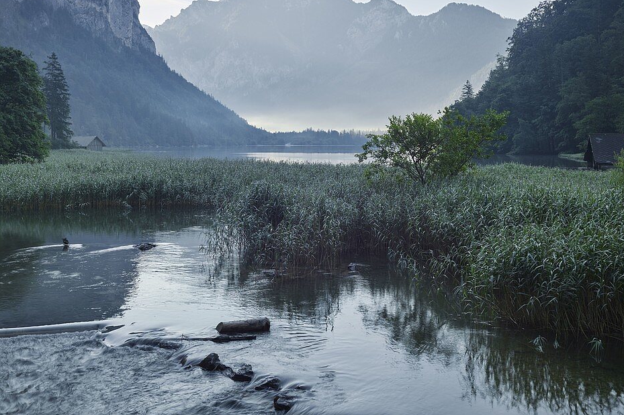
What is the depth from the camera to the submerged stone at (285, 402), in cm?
728.5
